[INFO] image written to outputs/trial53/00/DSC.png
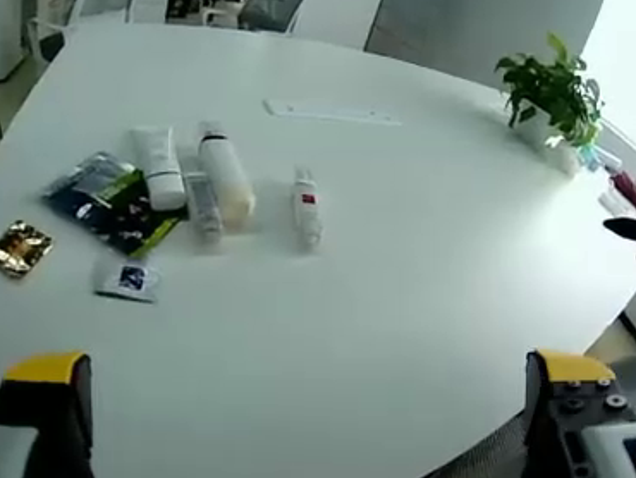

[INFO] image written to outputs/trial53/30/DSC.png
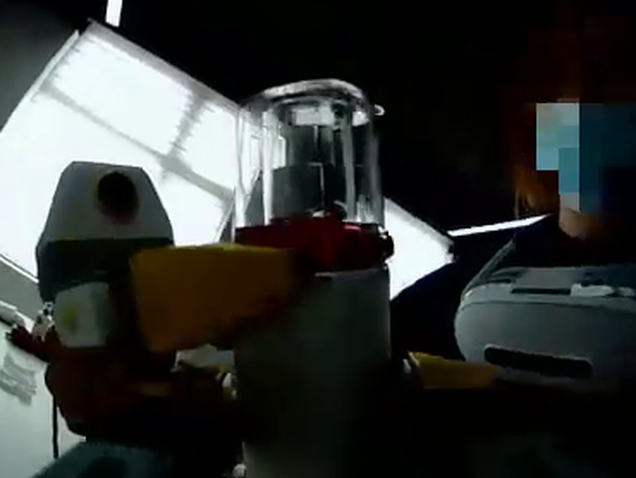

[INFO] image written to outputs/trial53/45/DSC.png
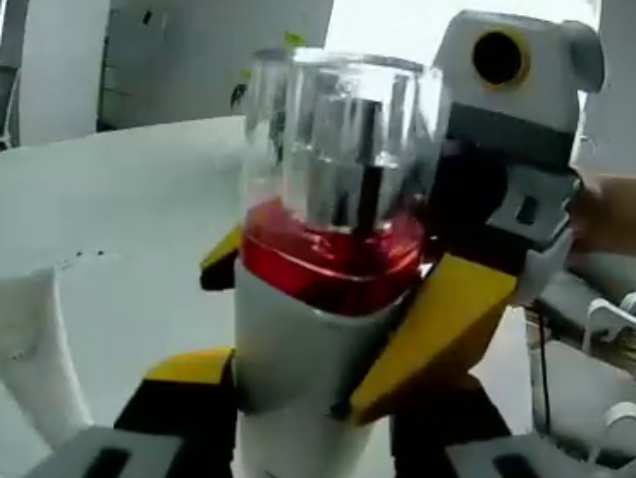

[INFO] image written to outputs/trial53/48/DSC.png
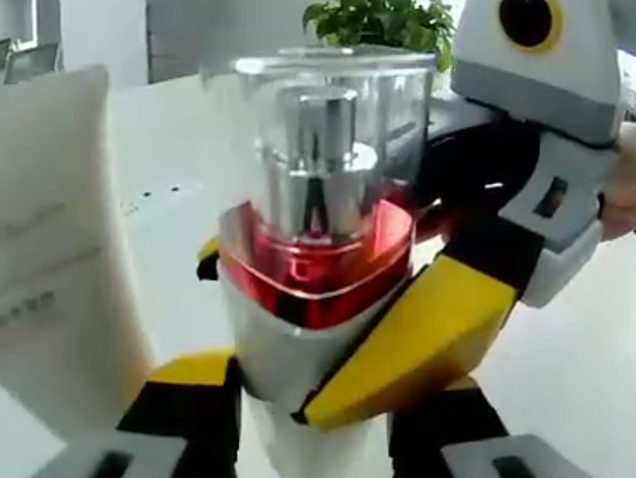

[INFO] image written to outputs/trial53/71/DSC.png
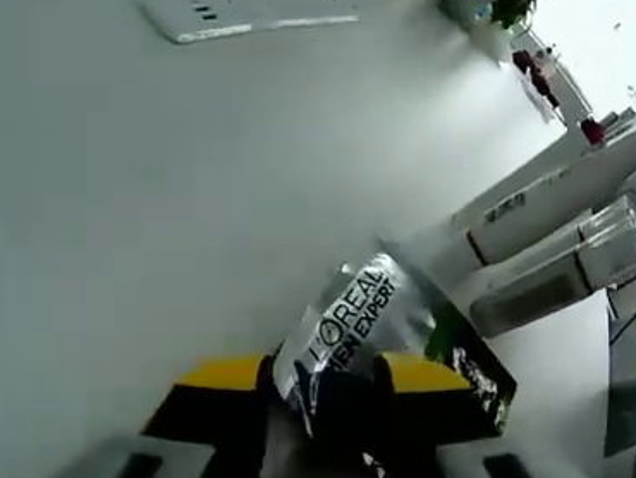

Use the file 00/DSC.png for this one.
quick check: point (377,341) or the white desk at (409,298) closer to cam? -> point (377,341)
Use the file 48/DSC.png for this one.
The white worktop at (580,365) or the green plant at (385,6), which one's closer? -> white worktop
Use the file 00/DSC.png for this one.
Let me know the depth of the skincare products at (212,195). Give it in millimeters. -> 368
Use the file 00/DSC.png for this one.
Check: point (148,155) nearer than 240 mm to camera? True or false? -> false
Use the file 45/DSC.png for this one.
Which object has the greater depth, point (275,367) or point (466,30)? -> point (466,30)
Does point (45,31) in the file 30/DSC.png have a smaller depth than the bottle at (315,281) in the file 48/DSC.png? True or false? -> false
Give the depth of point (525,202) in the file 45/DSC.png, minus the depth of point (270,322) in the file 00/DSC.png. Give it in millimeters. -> -205
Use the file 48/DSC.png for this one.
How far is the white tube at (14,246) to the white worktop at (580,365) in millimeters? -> 316
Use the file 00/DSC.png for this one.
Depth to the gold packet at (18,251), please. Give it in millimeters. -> 267
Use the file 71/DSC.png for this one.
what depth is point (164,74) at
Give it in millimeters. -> 166
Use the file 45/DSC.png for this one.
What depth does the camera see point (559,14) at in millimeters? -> 1568
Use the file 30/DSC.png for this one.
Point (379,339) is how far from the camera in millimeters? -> 101
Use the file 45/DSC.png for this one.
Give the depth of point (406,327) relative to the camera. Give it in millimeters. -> 72
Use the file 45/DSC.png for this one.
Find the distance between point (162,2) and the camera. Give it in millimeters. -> 2527
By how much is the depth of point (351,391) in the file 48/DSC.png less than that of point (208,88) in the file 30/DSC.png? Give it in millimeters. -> 2372
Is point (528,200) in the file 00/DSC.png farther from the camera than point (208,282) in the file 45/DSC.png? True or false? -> true
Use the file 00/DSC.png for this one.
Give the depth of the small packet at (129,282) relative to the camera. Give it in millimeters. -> 297
